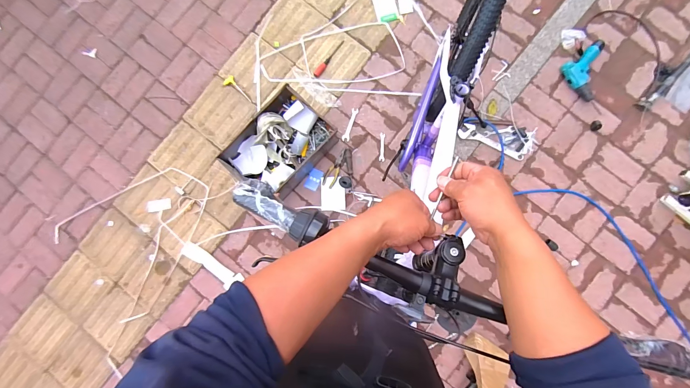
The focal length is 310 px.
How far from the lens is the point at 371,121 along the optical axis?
1.33m

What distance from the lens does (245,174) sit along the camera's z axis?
1241mm

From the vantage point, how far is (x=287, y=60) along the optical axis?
135.8cm

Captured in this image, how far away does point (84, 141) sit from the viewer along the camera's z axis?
1.37 meters

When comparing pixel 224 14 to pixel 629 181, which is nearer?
pixel 629 181

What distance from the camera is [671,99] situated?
124.3 cm

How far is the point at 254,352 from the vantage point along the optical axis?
26.8 cm

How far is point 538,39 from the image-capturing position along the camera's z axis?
1.30 metres

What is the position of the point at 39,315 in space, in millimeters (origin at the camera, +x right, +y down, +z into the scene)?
(-1357, 540, 1364)

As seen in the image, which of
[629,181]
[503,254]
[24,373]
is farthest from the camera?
[24,373]

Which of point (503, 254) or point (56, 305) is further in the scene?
point (56, 305)

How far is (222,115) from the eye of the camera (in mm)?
1365

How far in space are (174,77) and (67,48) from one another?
0.55 meters

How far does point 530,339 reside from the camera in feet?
1.06

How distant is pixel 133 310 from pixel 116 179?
0.59m

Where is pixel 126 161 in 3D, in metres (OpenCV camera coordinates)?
(-0.979, -0.146, 1.378)

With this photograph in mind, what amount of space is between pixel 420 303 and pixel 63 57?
75.36 inches

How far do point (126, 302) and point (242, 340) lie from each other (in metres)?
1.40

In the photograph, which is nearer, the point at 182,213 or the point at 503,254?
the point at 503,254

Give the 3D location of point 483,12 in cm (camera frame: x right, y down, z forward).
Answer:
(35.5, -46.4, 78.5)

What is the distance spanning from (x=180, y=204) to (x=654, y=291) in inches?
77.30

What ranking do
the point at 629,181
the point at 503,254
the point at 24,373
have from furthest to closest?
the point at 24,373 > the point at 629,181 > the point at 503,254

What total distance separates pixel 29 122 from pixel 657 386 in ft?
9.38
